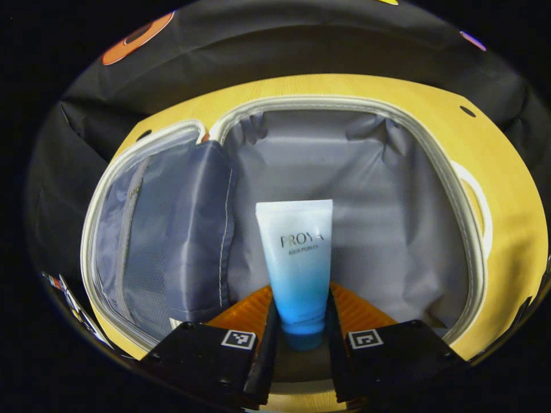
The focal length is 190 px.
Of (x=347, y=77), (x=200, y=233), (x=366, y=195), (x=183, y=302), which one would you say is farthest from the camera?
(x=347, y=77)

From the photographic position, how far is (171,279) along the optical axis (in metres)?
0.095

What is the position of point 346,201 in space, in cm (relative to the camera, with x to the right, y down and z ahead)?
(6.8, -0.5, 16.5)

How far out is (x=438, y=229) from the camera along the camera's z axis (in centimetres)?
9.9

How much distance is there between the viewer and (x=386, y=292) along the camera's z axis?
0.119m

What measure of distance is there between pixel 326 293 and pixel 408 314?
0.093 m

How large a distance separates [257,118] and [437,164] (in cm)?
18.6

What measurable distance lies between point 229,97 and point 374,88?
314mm

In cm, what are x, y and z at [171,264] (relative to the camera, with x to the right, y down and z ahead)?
(-7.0, 4.2, 10.1)

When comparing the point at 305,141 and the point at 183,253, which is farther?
the point at 305,141

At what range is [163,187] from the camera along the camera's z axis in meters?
0.168

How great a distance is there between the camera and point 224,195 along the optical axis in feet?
0.499

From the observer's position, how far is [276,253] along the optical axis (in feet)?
0.299

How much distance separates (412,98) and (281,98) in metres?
0.314

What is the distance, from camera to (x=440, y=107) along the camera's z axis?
0.699ft

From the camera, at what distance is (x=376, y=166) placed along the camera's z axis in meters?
0.172

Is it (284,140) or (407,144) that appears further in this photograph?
(284,140)

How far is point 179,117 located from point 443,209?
0.487 meters

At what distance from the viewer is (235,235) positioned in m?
0.160

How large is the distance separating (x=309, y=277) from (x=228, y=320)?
0.057m

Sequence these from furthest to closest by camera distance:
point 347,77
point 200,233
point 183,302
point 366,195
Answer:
point 347,77, point 366,195, point 200,233, point 183,302

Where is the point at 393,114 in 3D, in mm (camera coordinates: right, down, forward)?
(116, -111, 135)
